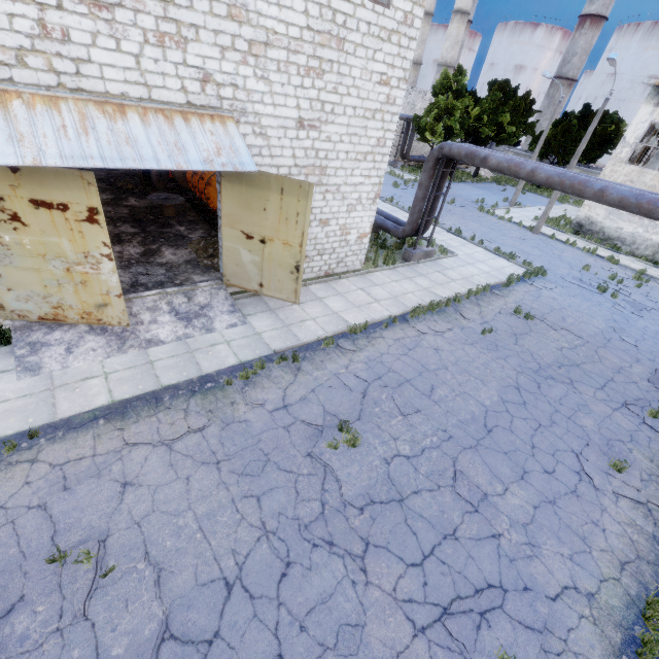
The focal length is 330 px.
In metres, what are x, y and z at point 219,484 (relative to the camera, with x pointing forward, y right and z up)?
(6.27, -2.09, -2.95)

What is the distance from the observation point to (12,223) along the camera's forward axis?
6.96 meters

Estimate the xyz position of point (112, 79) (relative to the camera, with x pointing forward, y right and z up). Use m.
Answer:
(6.98, -4.59, 5.29)

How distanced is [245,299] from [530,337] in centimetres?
1074

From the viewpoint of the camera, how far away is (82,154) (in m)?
6.32

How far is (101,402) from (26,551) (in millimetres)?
2922

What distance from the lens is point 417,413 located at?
8516 mm

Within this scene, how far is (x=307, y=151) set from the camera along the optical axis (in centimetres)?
1041

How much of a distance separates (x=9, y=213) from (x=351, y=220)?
32.7 ft

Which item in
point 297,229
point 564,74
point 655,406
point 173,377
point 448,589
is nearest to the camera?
point 448,589

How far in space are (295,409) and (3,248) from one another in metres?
7.38

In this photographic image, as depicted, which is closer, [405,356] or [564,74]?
[405,356]

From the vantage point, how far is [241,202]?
952 centimetres

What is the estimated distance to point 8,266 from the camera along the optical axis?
24.6 ft

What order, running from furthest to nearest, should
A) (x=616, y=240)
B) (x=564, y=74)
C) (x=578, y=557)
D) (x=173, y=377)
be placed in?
(x=564, y=74) > (x=616, y=240) > (x=173, y=377) > (x=578, y=557)

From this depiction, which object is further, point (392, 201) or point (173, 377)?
point (392, 201)

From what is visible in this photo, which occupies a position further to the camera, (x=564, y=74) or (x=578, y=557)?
(x=564, y=74)

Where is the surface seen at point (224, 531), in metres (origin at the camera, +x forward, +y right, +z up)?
(5.64, -1.79, -3.46)

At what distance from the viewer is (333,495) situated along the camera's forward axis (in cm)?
644

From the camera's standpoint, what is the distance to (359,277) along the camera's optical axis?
14312mm

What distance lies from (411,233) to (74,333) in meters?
13.9

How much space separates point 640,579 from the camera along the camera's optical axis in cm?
611

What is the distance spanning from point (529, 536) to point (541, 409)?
13.4ft
